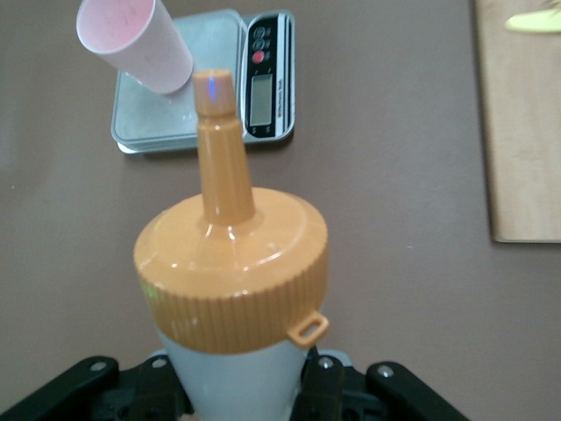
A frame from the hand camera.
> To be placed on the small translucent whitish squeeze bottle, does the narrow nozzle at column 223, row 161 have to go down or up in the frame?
Down.
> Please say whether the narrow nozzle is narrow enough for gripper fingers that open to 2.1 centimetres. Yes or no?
Yes.
